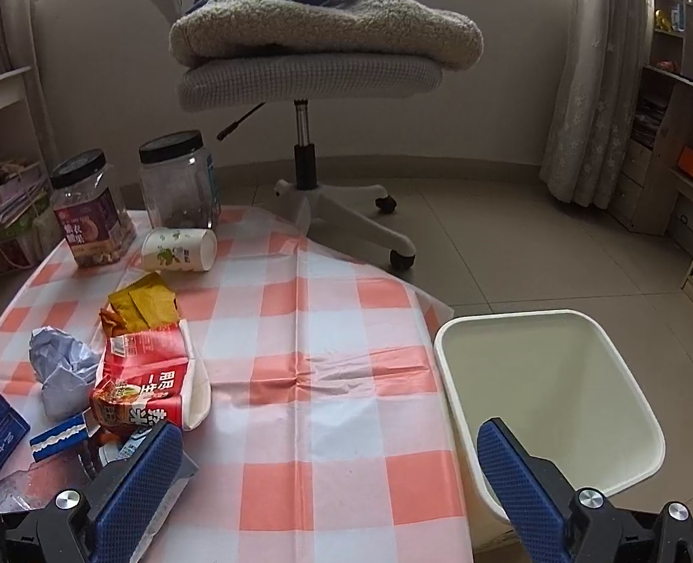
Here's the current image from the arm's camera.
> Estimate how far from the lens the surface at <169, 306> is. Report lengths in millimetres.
About 383 mm from the camera.
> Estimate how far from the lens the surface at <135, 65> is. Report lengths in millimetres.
About 972 mm from the camera.
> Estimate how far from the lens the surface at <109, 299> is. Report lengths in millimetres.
About 404 mm from the camera.
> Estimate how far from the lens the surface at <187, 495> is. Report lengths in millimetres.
About 225 mm from the camera.
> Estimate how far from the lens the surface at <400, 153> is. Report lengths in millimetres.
About 1351 mm from the camera.
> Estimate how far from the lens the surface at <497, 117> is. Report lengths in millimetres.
About 1267 mm from the camera.
